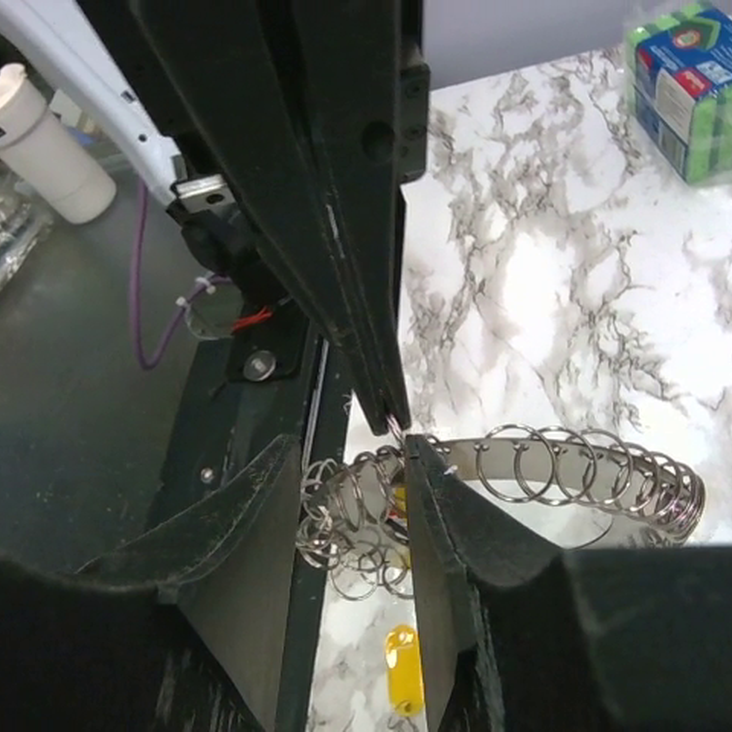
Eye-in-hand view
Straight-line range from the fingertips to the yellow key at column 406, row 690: 10 inches.
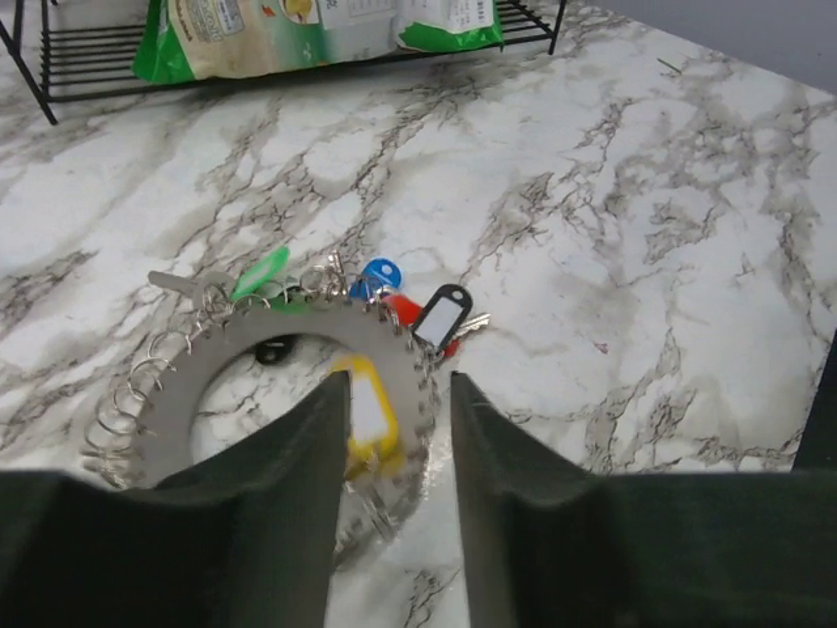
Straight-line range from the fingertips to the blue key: 6 inches.
